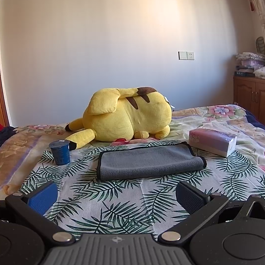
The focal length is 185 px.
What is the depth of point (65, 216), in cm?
32.8
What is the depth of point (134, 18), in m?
1.49
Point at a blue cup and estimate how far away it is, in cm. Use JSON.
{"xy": [59, 153], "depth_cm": 54.5}
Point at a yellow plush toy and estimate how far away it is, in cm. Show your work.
Location: (126, 117)
Endpoints: (82, 115), (171, 112)
Apparent span = √((171 − 82)² + (115 − 112)²) = 89 px
Real span ≈ 38.2 cm
Distance = focal length × real span ÷ apparent span = 185 × 38.2 ÷ 89 = 79.4 cm
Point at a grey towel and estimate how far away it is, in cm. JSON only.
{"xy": [148, 160], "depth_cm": 52.8}
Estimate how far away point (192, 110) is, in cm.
104.7
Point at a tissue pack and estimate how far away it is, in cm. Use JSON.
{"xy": [212, 140], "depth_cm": 53.7}
